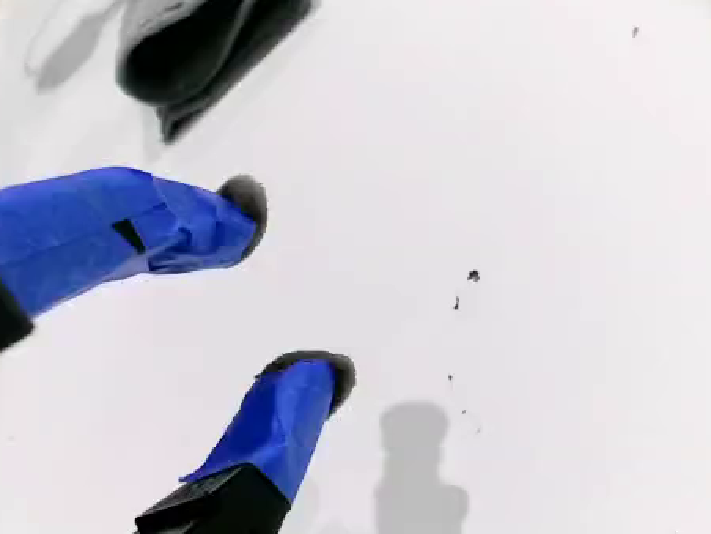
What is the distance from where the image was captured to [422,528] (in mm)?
169

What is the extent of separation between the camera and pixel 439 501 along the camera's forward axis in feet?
0.55

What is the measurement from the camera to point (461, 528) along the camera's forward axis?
0.16 meters

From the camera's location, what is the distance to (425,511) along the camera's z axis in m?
0.17

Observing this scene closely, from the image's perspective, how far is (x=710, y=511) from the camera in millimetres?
132

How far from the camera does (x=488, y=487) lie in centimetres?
16.2

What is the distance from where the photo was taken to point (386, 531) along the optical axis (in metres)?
0.17

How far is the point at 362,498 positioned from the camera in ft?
0.60

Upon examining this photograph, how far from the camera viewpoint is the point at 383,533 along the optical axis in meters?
0.17

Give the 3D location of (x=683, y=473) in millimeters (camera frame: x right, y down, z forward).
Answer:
(65, 41, 137)
